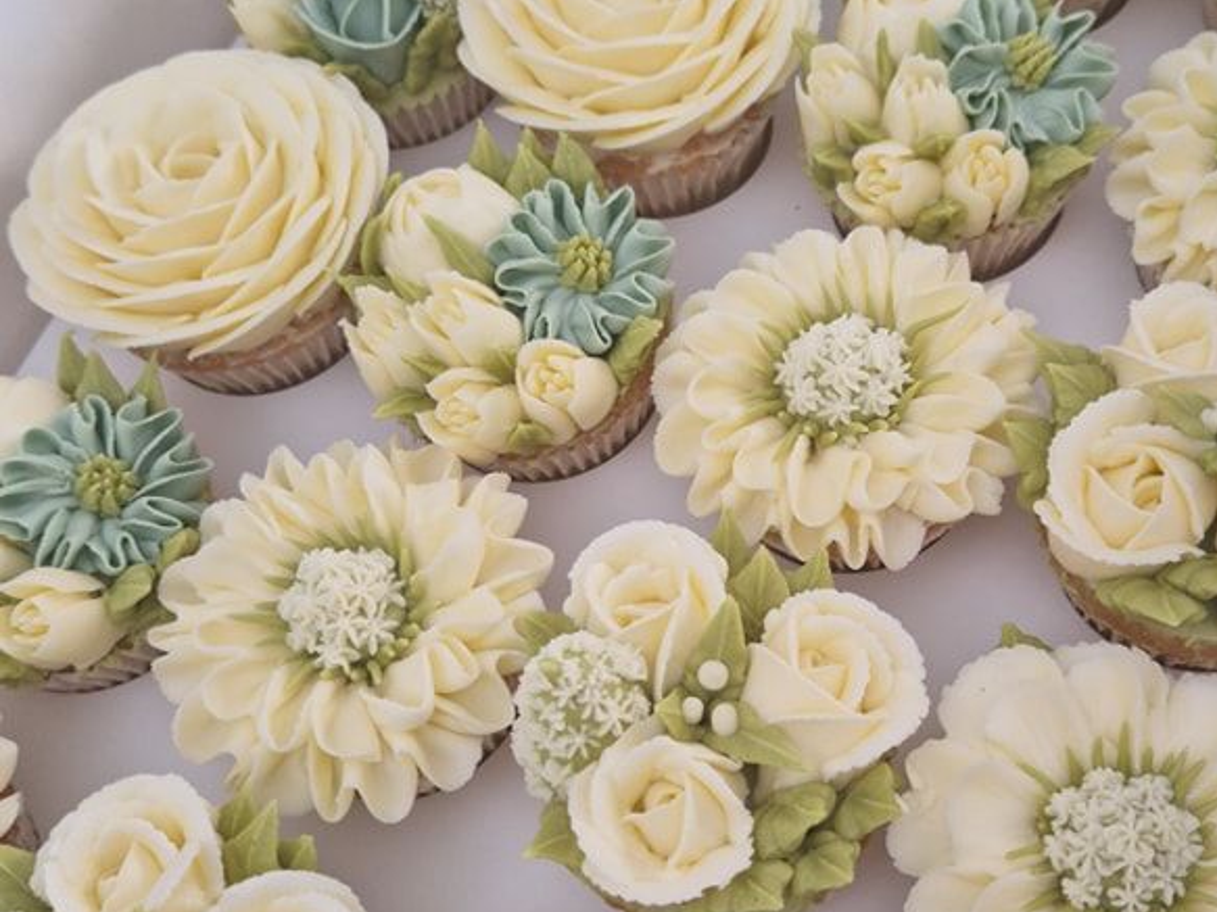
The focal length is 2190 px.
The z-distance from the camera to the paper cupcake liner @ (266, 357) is 17.5 inches.
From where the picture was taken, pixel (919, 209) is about 17.0 inches away.
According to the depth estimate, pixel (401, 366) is 16.4 inches from the camera.
